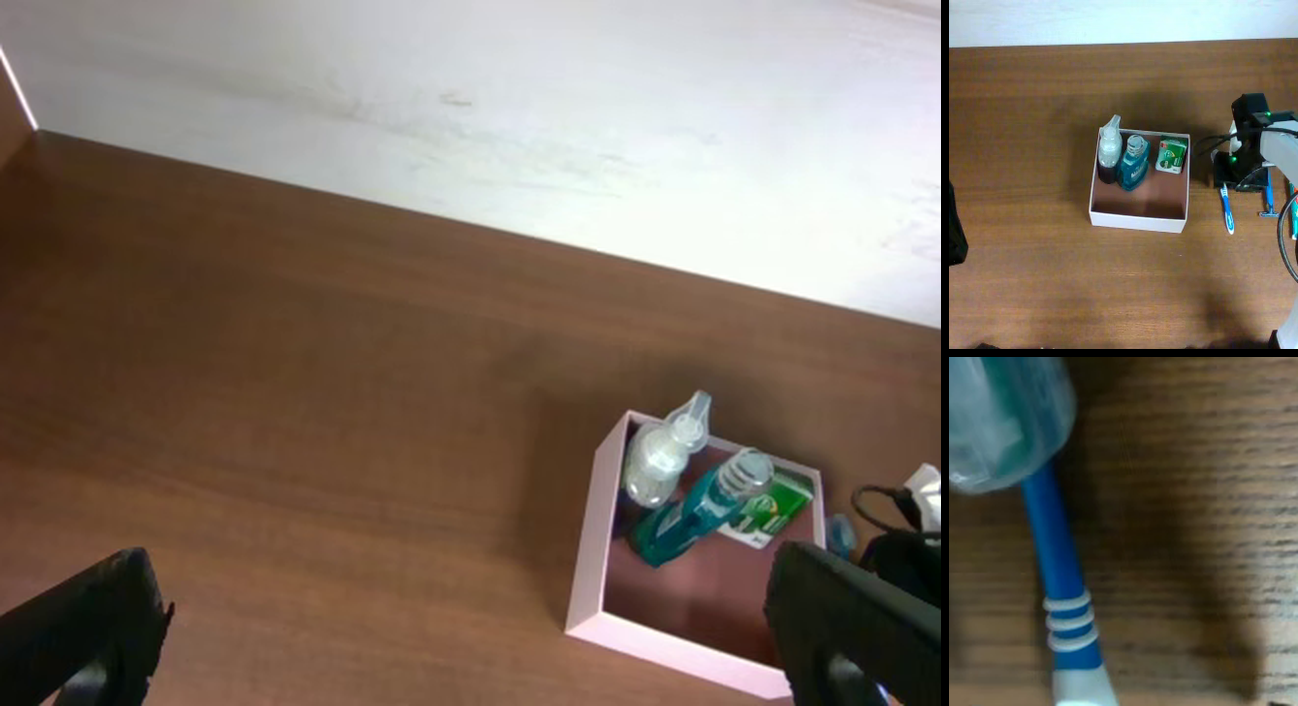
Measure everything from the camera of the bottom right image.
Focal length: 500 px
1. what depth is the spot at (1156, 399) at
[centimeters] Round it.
8cm
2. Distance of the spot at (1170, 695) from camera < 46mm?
no
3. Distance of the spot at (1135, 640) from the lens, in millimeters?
100mm
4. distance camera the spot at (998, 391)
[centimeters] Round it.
6cm
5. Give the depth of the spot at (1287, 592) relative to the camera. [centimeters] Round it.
9cm
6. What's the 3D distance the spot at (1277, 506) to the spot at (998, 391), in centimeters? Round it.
5cm
